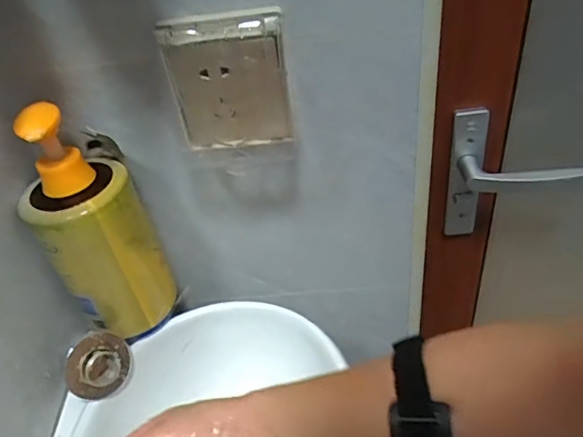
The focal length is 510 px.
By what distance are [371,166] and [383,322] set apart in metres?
0.247

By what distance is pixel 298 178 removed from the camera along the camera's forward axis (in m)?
0.492

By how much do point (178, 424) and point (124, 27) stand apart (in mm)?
297

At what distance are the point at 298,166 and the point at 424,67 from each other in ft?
0.467

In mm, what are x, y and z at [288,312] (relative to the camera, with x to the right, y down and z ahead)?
(-3, 94, 510)

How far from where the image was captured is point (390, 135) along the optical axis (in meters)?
0.462

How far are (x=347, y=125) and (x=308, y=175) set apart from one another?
0.212 ft

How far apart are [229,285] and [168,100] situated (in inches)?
9.54

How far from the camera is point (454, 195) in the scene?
2.040ft

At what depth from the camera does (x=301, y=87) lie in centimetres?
43.1

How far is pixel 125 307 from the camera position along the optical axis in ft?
1.547

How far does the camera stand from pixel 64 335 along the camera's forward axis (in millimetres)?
496

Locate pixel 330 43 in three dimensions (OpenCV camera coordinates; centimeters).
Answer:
(3.1, -14.0, 40.7)

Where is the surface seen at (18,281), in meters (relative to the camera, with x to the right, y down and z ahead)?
(-0.223, 0.052, 0.418)

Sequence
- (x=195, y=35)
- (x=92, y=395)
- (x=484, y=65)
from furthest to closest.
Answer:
1. (x=484, y=65)
2. (x=92, y=395)
3. (x=195, y=35)

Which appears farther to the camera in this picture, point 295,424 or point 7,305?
point 7,305

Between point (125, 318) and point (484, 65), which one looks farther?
point (484, 65)

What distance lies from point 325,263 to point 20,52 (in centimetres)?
35.6

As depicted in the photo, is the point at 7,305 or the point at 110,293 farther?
the point at 110,293

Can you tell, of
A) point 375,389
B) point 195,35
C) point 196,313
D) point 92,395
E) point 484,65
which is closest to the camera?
point 375,389

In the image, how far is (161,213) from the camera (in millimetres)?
522

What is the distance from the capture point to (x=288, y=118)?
42.9 cm

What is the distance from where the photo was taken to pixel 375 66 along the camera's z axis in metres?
0.420
